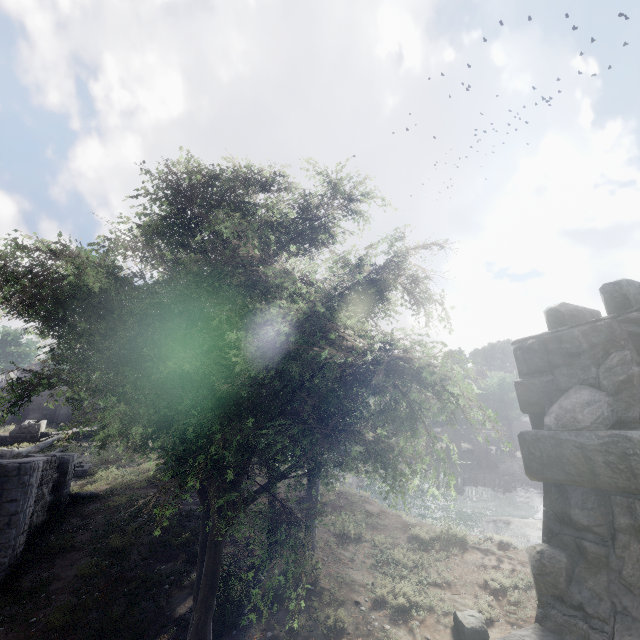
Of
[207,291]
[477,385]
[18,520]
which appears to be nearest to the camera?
[207,291]

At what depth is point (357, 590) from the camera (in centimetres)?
832

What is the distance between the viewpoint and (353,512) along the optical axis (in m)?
13.4

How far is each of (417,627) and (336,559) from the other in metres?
2.82

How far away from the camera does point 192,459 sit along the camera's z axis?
14.4 ft

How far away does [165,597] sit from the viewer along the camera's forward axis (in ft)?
26.3

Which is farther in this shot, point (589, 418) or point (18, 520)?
point (18, 520)

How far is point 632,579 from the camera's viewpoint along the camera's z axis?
6.25ft

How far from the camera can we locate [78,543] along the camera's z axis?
10.6 meters

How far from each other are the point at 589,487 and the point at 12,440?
34113 millimetres

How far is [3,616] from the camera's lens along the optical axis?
751 cm

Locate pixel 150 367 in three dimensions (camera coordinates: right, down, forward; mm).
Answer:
(-2276, 638, 4297)

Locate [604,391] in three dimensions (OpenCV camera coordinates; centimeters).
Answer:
(226, 57, 254)

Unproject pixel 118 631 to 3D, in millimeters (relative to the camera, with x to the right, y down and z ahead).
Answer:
(-4423, 6837, 7023)

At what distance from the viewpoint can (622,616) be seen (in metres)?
1.87

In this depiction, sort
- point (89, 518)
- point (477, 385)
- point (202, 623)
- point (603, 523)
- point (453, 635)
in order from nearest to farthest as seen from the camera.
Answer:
point (603, 523), point (202, 623), point (453, 635), point (89, 518), point (477, 385)

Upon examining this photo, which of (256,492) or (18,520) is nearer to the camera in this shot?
(256,492)

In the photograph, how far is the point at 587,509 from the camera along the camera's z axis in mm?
2277

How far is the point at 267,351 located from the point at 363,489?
3819 cm

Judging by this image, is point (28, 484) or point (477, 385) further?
point (477, 385)

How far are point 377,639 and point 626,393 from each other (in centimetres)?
796

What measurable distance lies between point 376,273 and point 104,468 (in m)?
20.7

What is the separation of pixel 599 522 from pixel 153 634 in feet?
30.0
